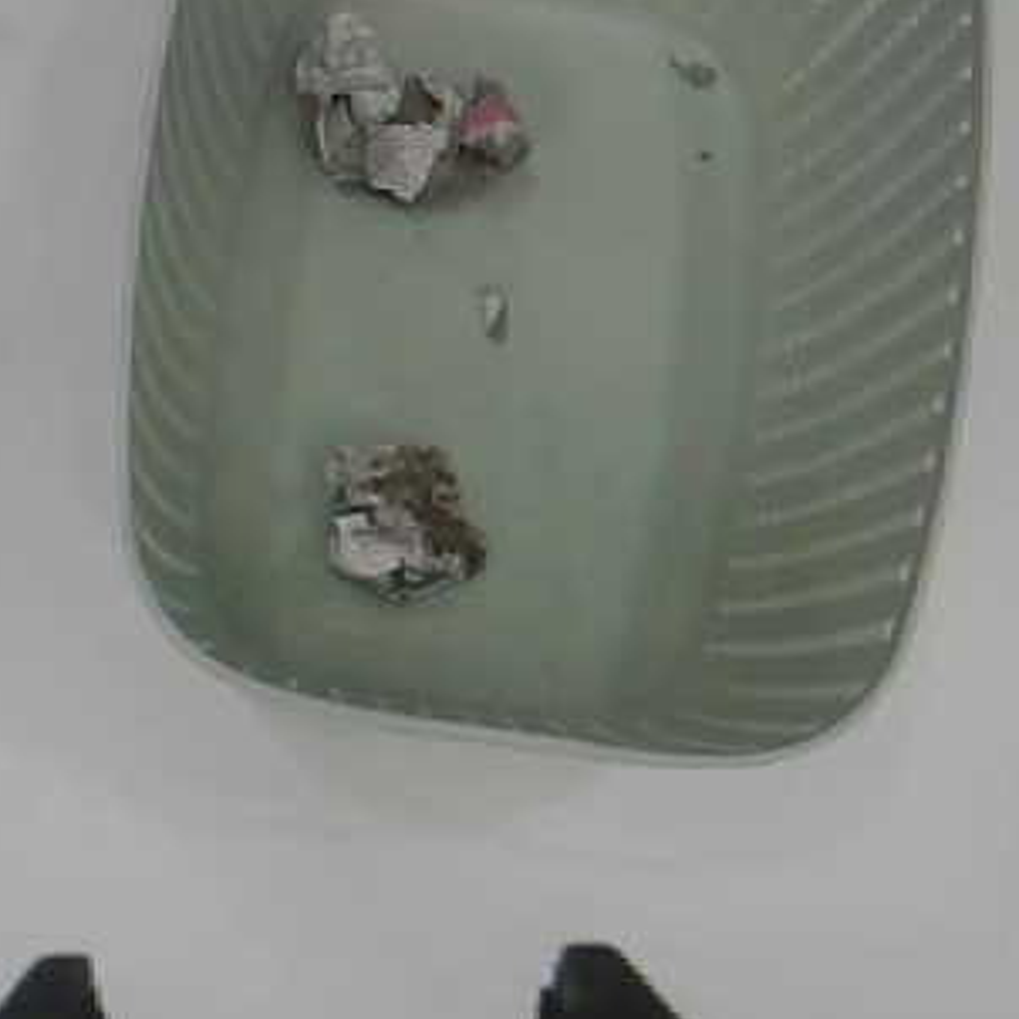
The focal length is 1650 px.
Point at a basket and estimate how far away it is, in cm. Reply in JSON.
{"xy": [703, 443], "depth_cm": 40.0}
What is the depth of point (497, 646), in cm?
39.1
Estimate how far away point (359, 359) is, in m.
0.40
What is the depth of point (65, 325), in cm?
39.5
